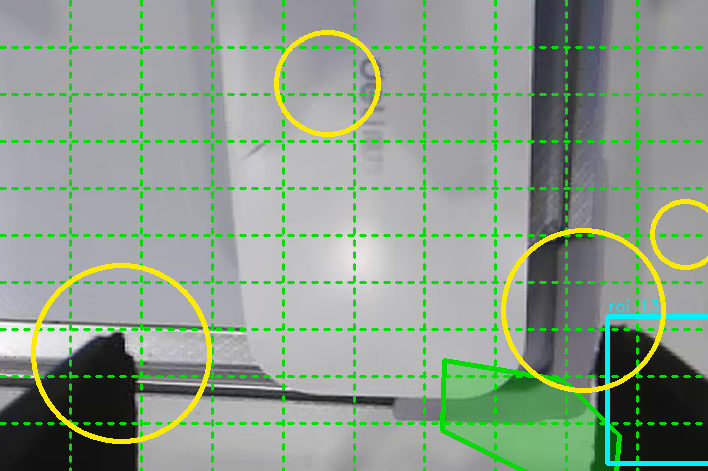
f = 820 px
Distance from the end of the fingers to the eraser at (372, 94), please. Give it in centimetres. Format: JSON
{"estimate_cm": 6.4}
